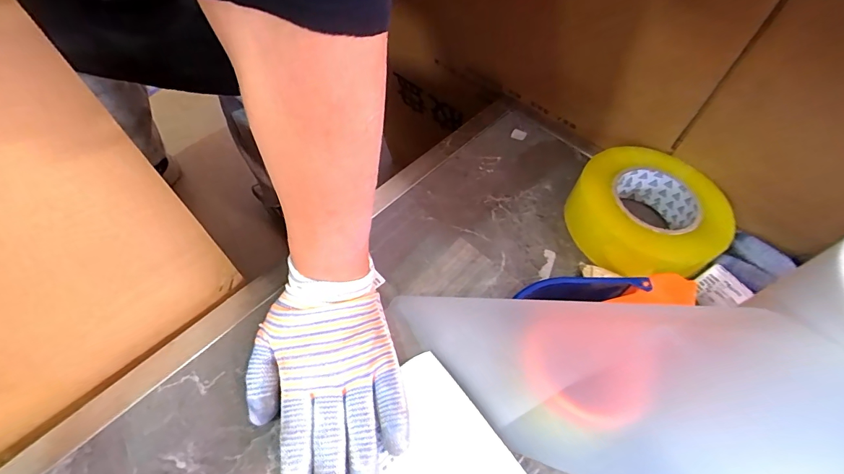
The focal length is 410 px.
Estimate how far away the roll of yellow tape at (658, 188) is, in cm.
41.3
